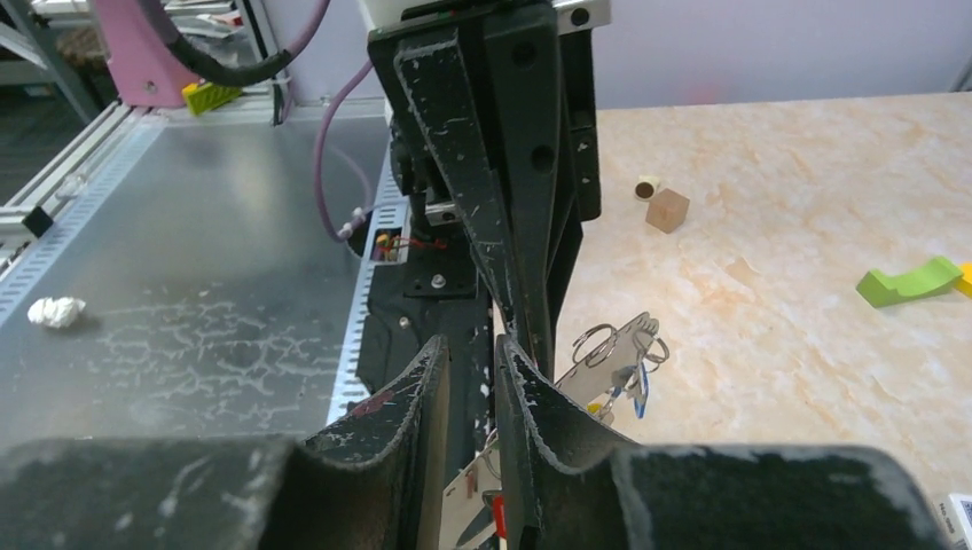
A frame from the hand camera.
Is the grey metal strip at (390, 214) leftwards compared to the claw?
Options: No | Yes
Yes

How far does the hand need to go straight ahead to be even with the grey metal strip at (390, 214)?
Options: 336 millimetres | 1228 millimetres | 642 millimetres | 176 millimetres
336 millimetres

